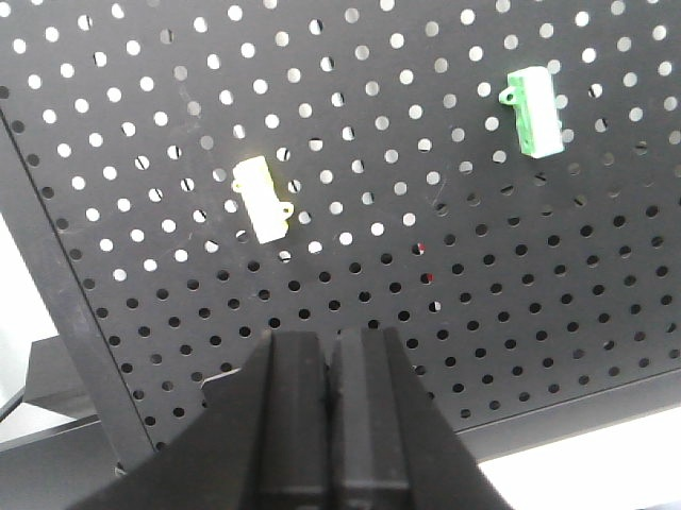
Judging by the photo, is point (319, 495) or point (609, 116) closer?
point (319, 495)

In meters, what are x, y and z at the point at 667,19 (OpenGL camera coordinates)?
(0.149, 0.093, -0.231)

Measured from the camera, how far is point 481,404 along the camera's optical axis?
0.899 feet

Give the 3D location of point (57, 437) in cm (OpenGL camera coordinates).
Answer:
(-15.9, -12.1, -31.1)

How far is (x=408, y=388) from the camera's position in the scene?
3.52 inches

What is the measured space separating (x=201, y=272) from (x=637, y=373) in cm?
22.7

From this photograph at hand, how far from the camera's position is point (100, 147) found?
23.9 centimetres

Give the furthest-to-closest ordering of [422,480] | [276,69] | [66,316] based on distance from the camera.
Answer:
[66,316] > [276,69] > [422,480]

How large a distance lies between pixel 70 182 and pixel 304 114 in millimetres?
112

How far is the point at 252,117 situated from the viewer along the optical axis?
0.236m

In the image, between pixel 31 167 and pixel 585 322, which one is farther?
pixel 585 322

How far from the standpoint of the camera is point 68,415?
0.341 metres

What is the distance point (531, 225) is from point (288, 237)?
116 millimetres

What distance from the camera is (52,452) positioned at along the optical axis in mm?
312

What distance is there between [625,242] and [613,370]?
0.070 m

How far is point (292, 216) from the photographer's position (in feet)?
0.812

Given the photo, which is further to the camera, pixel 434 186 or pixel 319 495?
pixel 434 186

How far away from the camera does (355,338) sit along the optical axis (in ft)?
0.340

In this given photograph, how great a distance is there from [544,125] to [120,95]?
18.4 cm

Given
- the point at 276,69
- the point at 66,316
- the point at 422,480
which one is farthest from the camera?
the point at 66,316

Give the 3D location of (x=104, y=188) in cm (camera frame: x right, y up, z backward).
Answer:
(-10.3, 2.0, -24.4)

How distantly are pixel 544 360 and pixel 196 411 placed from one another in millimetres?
183

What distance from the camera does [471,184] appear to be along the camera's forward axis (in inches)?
9.69
